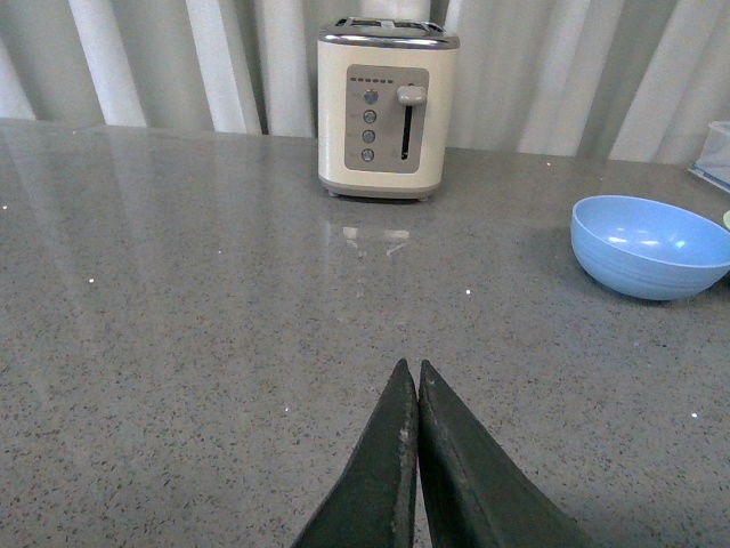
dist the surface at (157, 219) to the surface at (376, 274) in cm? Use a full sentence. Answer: The segment joining the surface at (157, 219) and the surface at (376, 274) has a length of 25.4 cm.
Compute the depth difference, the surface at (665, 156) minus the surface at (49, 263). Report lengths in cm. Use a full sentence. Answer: Subtracting the depth of the surface at (49, 263) from that of the surface at (665, 156) gives 34.1 cm.
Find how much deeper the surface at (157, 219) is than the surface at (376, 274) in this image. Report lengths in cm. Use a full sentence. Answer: The difference in camera distance, the surface at (157, 219) minus the surface at (376, 274), is 7.6 cm.
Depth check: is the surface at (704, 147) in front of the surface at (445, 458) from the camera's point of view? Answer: No
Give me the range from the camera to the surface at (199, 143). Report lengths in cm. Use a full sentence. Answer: Seen from the camera, the surface at (199, 143) lies at a depth of 72.8 cm.
